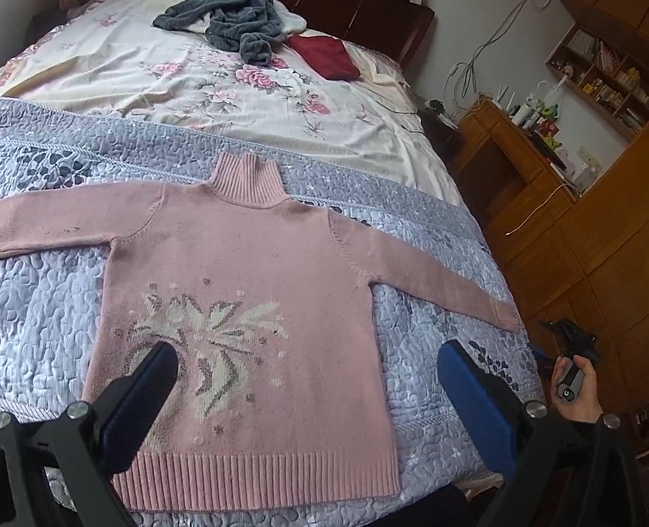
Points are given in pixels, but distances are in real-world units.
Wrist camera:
What's the straight distance from point <373, 238> over to point <290, 465>? Roughly is fine. -> 475mm.
How much distance lies between point <497, 225> and point <103, 87>, point to point? Roughly is fine. -> 2152mm.
Between point <497, 225> and point <300, 506>, which is nearer the lens? -> Point <300, 506>.
